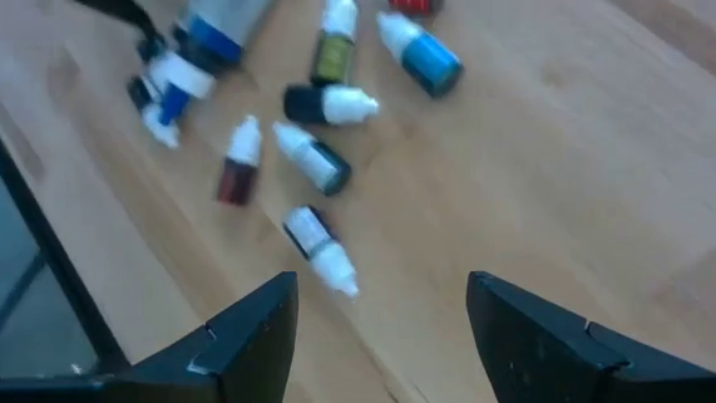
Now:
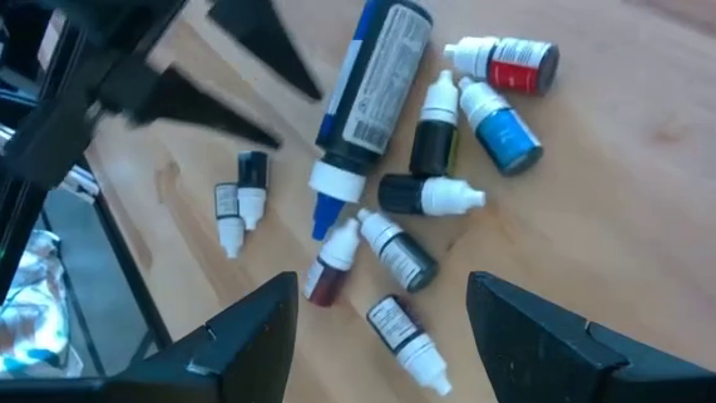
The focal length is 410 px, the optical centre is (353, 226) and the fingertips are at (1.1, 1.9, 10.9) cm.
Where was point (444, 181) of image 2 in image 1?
[344, 91]
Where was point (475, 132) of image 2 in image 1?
[401, 57]
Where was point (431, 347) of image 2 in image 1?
[342, 254]
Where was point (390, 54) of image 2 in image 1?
out of view
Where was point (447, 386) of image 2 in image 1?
[353, 288]
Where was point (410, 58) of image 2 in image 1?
out of view
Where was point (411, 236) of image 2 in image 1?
[326, 146]
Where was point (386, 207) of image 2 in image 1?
[291, 116]
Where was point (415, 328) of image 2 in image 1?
[329, 236]
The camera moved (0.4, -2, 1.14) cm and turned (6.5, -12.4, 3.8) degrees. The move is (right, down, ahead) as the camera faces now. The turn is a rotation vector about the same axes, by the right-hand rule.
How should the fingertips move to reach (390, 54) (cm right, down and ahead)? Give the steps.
Same point in image 1: out of view, so can't triangulate
Estimated depth ≈ 18.0 cm
Right of the camera = (x − centre x) × depth ÷ focal length = (390 − 353) × 18.0 ÷ 410 = 1.6 cm
Down from the camera = (y − centre y) × depth ÷ focal length = (54 − 226) × 18.0 ÷ 410 = -7.6 cm
Offset = (right, down, depth) − fingertips = (1.6, -7.6, 18.0) − (1.1, 1.9, 10.9) = (0.5, -9.5, 7.1) cm
Would the fingertips close on that exact spot? no
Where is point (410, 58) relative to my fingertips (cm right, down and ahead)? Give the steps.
Same point in image 1: out of view, so can't triangulate
Estimated depth ≈ 18.5 cm
Right of the camera = (x − centre x) × depth ÷ focal length = (410 − 353) × 18.5 ÷ 410 = 2.6 cm
Down from the camera = (y − centre y) × depth ÷ focal length = (58 − 226) × 18.5 ÷ 410 = -7.6 cm
Offset = (right, down, depth) − fingertips = (2.6, -7.6, 18.5) − (1.1, 1.9, 10.9) = (1.5, -9.5, 7.6) cm
Would the fingertips close on that exact spot? no
